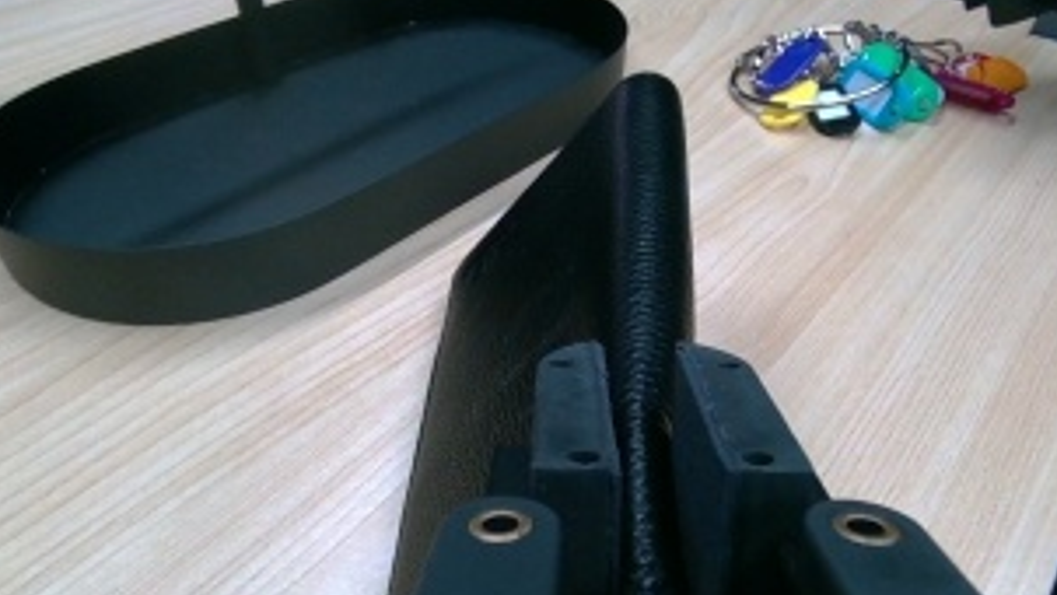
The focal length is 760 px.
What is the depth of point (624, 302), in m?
0.142
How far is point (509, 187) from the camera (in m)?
0.315
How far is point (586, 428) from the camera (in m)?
0.086
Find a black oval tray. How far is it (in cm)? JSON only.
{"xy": [190, 180], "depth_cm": 30.8}
